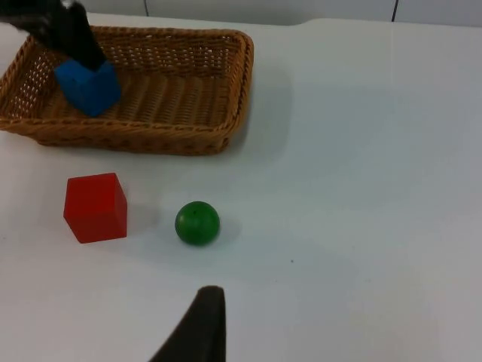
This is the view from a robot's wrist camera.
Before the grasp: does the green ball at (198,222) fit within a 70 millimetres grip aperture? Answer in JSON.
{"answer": true}
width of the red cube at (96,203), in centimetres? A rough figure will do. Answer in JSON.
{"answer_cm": 7}
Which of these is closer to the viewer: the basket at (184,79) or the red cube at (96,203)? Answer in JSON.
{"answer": "red cube"}
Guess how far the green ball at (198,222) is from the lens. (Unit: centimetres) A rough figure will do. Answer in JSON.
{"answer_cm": 44}
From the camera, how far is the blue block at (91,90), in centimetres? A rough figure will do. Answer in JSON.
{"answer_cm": 54}
